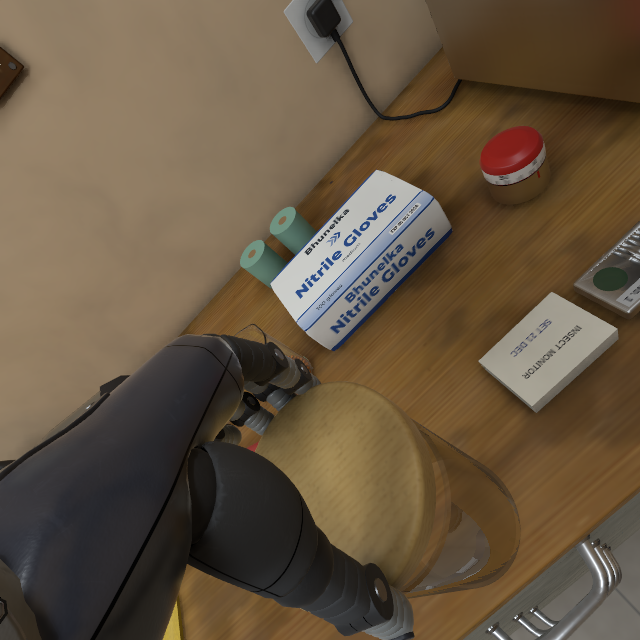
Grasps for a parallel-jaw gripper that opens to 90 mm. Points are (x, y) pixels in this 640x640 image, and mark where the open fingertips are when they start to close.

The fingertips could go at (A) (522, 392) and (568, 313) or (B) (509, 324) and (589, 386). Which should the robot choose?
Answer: B

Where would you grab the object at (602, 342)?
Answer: [[508, 326], [589, 383]]

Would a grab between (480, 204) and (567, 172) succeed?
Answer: No

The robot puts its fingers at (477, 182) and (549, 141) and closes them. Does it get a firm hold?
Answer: Yes

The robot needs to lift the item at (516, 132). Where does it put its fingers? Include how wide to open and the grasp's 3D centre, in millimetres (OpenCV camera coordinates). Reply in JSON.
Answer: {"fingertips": [[475, 183], [558, 148]], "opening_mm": 83, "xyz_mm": [214, -168, 417]}

